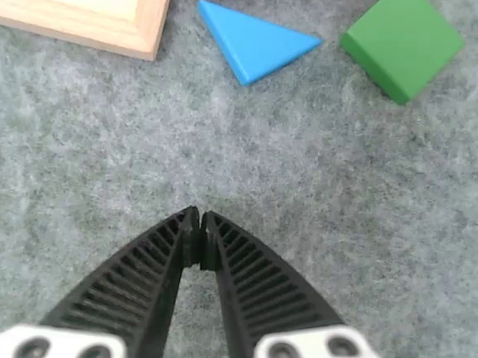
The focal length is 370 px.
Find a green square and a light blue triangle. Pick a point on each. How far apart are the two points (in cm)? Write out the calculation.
Green square: at (401, 40), depth ≈ 14.1 cm
Light blue triangle: at (256, 40), depth ≈ 13.7 cm
Offset in the image plane ≈ 5.5 cm
Depth offset = 14.1 - 13.7 = 0.4 cm
Straight-line distance = sqrt(offset in the image plane^2 + depth offset^2) = sqrt(5.5^2 + 0.4^2) = 5.5 cm
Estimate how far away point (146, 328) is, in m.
0.079
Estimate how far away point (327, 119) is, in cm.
14.8
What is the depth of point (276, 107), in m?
0.145
